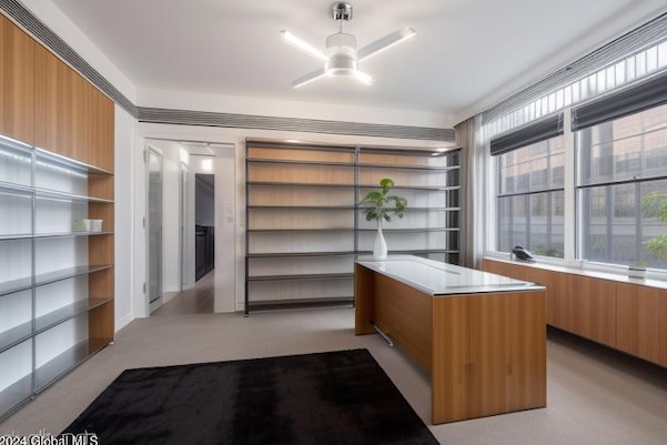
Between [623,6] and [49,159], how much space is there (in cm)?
472

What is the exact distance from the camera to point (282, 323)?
11.7ft

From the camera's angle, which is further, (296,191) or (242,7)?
(296,191)

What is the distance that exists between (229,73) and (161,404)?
10.8ft

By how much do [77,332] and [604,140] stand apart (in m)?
5.38

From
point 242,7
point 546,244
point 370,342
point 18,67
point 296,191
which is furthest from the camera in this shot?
point 296,191

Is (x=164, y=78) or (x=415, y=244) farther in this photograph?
(x=415, y=244)

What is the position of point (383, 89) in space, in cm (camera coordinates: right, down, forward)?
(66, -175, 394)

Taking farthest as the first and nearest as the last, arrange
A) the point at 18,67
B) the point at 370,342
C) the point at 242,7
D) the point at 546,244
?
the point at 546,244 → the point at 370,342 → the point at 242,7 → the point at 18,67

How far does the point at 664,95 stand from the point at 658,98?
1.4 inches

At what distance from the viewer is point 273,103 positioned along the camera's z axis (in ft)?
14.0

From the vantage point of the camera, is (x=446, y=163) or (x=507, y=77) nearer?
(x=507, y=77)

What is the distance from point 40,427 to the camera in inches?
68.6

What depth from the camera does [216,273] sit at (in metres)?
4.19

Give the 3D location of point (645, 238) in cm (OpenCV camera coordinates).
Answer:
(277, 14, 260)

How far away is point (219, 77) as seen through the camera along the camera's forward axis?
141 inches

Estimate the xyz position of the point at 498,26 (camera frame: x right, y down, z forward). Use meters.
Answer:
(1.45, -1.72, 2.61)

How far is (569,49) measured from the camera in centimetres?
291

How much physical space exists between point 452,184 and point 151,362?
4.48m

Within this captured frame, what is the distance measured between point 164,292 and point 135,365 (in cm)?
305

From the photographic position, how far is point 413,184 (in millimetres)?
4743

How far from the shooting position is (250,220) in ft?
13.7

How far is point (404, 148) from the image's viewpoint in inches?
175
